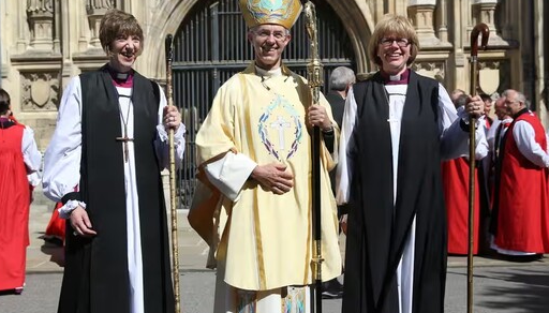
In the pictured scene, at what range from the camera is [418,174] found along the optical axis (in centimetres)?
474

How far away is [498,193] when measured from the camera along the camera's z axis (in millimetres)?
9992

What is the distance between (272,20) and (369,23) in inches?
388

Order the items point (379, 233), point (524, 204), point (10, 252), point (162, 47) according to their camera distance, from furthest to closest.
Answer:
1. point (162, 47)
2. point (524, 204)
3. point (10, 252)
4. point (379, 233)

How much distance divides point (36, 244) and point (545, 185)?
5878 mm

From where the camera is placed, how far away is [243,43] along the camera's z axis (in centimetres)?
1505

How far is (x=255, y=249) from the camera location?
15.4 feet

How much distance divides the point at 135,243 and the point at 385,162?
1.37 m

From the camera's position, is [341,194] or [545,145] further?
[545,145]

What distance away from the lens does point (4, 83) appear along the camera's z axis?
47.4ft

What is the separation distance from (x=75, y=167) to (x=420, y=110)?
1.80 m

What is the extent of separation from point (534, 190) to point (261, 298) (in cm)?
578

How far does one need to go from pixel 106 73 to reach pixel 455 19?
385 inches

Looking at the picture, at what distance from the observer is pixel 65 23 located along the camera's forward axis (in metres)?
14.3

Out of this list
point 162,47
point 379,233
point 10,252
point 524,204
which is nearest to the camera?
point 379,233

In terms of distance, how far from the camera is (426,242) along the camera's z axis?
15.5 ft

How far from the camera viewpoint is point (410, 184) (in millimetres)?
4727

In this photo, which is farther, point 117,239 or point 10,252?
point 10,252

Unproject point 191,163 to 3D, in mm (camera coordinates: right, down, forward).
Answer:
(-1359, 114, 15324)

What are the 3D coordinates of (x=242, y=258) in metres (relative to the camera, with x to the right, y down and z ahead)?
(-0.16, 0.51, 4.66)

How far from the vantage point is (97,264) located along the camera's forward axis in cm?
480

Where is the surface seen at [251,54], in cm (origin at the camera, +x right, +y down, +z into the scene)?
(-37, -163, 1496)
